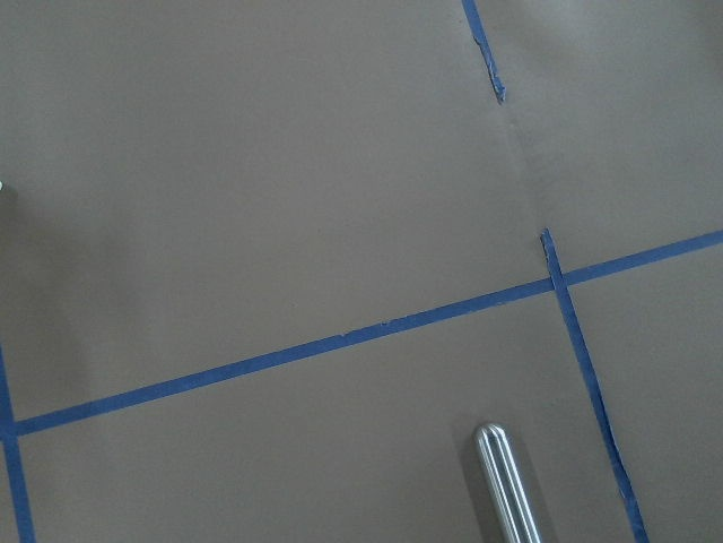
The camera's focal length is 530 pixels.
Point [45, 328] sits 14.4 inches from the camera.
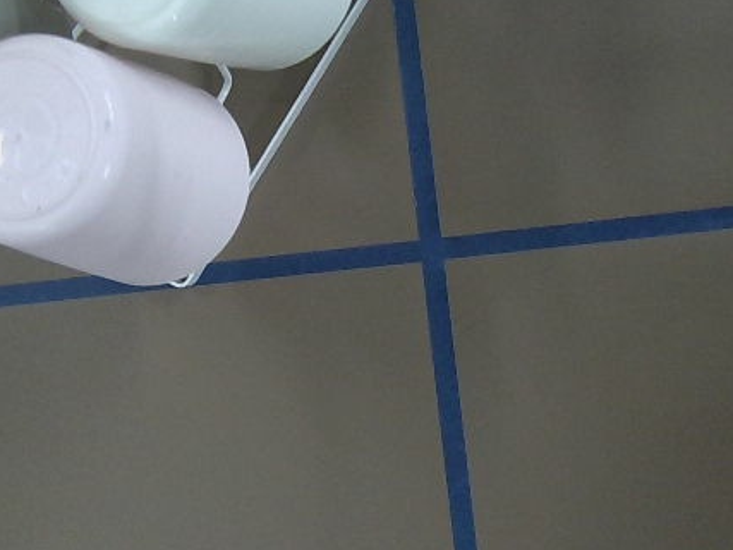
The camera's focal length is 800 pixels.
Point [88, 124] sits 7.9 inches from the camera.
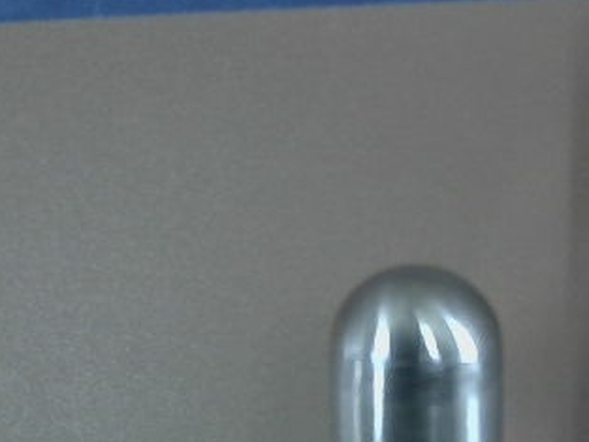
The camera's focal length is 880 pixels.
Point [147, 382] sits 7.9 inches from the camera.
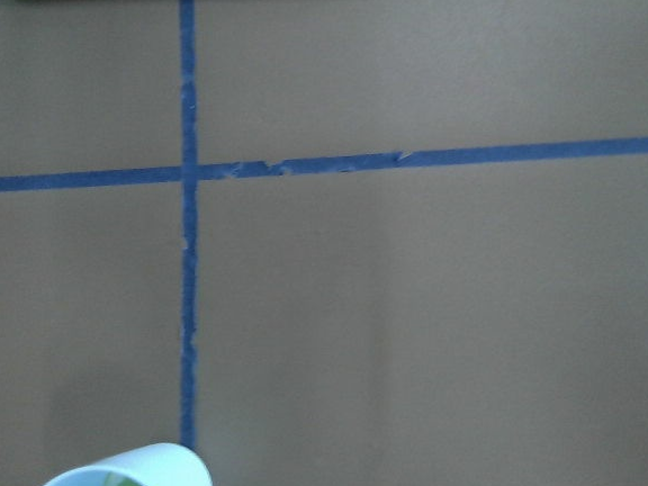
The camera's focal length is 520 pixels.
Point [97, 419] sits 12.2 inches from the camera.
